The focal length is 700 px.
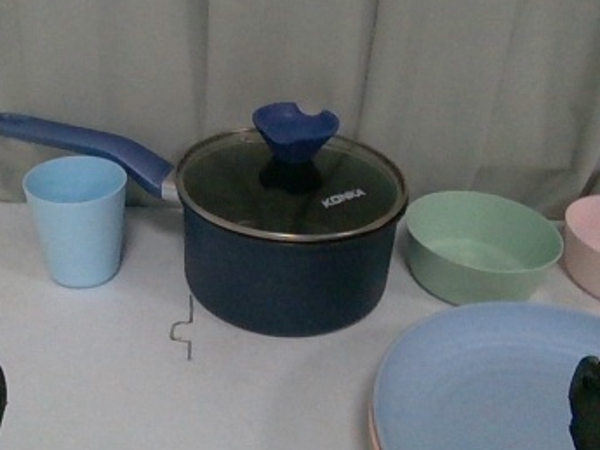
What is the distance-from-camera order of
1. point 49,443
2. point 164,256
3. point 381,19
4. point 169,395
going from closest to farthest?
point 49,443, point 169,395, point 381,19, point 164,256

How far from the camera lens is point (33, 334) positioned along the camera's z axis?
47.9 centimetres

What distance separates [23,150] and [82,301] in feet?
0.520

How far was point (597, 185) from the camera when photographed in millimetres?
652

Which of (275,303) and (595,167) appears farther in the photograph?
(595,167)

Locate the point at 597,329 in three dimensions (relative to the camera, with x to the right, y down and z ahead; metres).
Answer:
(0.195, 0.069, 0.488)

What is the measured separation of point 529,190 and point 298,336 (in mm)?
282

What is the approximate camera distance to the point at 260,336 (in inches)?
19.72

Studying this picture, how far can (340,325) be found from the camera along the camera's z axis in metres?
0.511

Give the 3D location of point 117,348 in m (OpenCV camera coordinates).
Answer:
(-0.128, 0.087, 0.476)

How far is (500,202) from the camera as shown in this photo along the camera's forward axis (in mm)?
620

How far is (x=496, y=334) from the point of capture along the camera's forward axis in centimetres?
48.8

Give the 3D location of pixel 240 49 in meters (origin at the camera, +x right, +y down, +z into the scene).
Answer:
(-0.047, -0.137, 0.540)

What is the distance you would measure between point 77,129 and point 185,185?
0.122m

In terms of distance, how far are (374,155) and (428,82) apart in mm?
75

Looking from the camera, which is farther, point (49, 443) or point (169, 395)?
point (169, 395)

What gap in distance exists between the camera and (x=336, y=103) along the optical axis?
580mm

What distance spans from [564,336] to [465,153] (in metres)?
0.189

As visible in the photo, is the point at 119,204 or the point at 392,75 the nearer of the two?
the point at 119,204

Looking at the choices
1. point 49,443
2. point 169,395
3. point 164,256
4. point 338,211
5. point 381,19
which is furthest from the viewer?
point 164,256

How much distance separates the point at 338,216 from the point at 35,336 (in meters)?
0.230

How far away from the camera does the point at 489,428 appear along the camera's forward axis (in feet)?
1.430

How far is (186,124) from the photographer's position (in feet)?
1.889
